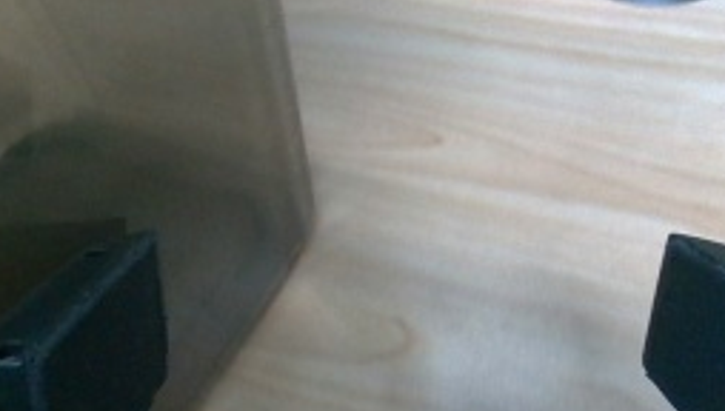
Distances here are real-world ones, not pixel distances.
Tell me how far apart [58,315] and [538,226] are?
4.69 inches

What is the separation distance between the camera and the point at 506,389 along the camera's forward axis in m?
0.13

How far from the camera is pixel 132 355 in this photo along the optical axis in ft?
0.26

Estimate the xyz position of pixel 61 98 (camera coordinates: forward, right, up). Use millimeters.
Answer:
(88, -43, 15)

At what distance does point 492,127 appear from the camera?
0.599 feet

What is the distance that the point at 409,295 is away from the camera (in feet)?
0.49

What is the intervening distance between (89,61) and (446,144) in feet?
0.38

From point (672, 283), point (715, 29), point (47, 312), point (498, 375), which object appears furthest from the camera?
point (715, 29)

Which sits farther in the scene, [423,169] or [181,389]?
[423,169]

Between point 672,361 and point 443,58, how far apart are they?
13.8cm

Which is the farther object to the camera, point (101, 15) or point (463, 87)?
point (463, 87)

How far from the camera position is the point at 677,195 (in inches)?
6.19

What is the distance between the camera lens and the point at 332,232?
166 millimetres

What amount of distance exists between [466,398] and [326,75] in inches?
4.76

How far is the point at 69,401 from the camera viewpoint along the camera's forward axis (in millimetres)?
65

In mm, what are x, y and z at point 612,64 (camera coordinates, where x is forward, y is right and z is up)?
(192, 75, 43)

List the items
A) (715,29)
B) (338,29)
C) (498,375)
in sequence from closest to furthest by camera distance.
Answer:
1. (498,375)
2. (715,29)
3. (338,29)

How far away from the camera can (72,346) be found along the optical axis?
66 millimetres

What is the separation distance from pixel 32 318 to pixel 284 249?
0.09 meters

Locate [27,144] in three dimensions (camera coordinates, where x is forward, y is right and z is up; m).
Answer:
(0.089, -0.049, 0.009)

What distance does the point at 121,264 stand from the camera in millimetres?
80

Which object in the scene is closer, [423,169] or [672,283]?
[672,283]

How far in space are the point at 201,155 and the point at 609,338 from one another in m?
0.10
